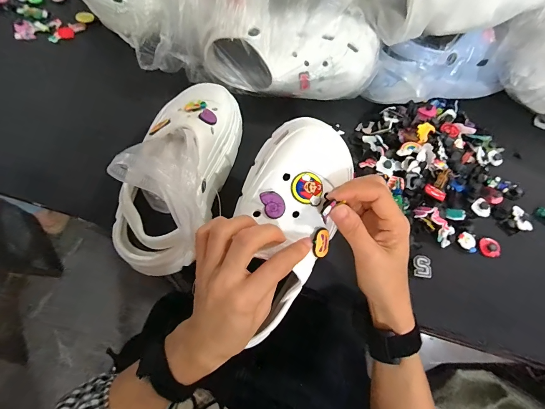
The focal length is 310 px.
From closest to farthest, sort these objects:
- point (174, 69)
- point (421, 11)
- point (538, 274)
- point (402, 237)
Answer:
point (402, 237), point (421, 11), point (174, 69), point (538, 274)

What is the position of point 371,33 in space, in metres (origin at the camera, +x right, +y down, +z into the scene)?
(0.130, -0.224, 0.409)

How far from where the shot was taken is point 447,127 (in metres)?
0.448

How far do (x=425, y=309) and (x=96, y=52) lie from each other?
92.4 cm

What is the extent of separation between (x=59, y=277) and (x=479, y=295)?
1255 mm

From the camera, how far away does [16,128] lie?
0.805 m

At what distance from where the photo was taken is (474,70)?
1.508ft

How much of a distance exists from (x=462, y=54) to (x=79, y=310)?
129.6cm

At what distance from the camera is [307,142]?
301 millimetres

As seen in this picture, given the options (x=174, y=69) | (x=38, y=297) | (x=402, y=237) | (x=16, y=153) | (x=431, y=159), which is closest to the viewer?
(x=402, y=237)

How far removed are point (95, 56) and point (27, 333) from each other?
36.23 inches

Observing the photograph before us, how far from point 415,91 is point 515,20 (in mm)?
170

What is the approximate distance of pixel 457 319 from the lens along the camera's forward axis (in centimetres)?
72.9

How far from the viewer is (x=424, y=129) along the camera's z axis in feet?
1.457

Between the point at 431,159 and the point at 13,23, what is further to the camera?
the point at 13,23

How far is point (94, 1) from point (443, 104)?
584 mm

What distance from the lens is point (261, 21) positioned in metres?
0.409

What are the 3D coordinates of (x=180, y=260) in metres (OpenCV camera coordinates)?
(-0.097, 0.059, 0.329)

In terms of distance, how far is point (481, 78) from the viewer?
0.470 metres

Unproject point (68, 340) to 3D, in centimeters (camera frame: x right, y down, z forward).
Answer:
(-68.6, 45.8, 105.0)

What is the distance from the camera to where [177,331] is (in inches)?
11.66

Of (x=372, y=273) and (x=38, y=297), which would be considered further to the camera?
(x=38, y=297)

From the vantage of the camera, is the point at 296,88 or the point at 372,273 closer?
the point at 372,273
